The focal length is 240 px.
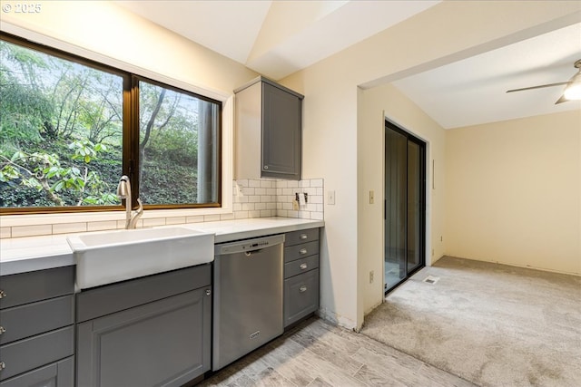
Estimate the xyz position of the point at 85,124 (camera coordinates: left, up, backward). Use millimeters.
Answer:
(1388, 468, -1644)

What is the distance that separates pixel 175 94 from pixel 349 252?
2033mm

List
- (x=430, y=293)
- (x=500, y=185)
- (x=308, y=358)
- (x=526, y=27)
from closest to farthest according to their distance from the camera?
(x=526, y=27), (x=308, y=358), (x=430, y=293), (x=500, y=185)

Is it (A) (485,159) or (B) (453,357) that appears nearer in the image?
(B) (453,357)

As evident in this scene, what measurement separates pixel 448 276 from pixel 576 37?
2.87m

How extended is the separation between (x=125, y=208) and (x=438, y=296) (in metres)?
3.24

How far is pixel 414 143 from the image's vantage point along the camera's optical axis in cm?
368

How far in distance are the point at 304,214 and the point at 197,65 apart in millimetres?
1654

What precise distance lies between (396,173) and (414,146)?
85cm

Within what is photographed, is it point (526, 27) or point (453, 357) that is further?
point (453, 357)

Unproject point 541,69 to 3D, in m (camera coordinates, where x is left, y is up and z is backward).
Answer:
(-2.55, 1.27, -2.47)

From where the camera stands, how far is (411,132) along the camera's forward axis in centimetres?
339

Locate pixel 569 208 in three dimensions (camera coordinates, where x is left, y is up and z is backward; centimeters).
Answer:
(-418, -22, -363)

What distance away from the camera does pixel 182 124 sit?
7.04 feet

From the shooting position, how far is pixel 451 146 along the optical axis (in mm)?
4633

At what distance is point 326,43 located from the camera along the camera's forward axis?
204 centimetres

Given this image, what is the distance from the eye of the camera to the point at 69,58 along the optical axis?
5.14 feet

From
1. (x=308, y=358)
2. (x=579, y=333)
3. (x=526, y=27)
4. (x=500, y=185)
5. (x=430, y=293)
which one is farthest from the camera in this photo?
(x=500, y=185)

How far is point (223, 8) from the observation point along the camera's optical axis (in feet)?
6.42

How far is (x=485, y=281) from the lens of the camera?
3.29 m

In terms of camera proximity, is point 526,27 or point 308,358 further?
point 308,358

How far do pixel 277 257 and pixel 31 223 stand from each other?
1490 mm

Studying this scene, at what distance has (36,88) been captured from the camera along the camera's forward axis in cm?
147
